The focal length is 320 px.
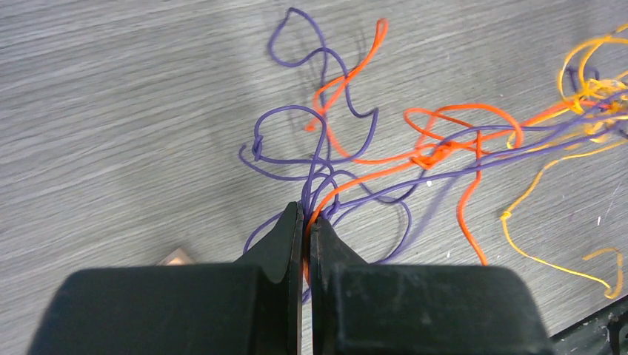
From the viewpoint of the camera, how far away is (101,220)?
0.17 metres

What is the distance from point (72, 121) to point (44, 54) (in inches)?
1.27

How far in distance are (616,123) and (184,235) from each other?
0.35 meters

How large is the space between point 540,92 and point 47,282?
341mm

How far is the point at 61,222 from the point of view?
16.5 cm

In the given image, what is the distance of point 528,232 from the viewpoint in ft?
0.86

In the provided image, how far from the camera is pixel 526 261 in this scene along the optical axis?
267 mm

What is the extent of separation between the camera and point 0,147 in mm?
152

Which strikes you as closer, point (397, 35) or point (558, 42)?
point (397, 35)

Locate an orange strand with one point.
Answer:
[438, 151]

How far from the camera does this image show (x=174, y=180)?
0.18 meters

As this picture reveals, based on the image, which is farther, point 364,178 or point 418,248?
point 418,248

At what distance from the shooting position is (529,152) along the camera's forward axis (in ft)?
0.80

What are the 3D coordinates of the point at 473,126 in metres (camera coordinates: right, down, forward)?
(0.113, -0.037, 0.226)

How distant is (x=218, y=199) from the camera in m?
0.19

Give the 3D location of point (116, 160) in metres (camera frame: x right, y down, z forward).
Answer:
(-0.104, -0.010, 0.167)

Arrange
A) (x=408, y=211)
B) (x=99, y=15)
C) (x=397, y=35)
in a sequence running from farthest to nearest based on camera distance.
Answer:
(x=408, y=211)
(x=397, y=35)
(x=99, y=15)

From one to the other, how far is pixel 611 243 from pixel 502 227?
0.14 m
